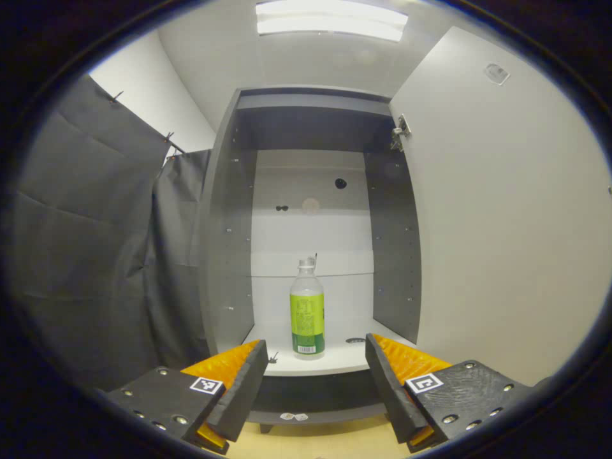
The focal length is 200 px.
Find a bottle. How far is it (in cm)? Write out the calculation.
Pixel: (307, 308)
Endpoints: (289, 306), (324, 305)
Apparent size = sqrt((324 - 289)^2 + (306 - 305)^2) = 35 px
Physical size: about 6.3 cm
Distance from the camera = focal length * physical size / apparent size = 200 * 6.3 / 35 = 36.0 cm
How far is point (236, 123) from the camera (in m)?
0.385
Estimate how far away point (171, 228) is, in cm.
93.2
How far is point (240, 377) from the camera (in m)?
0.081
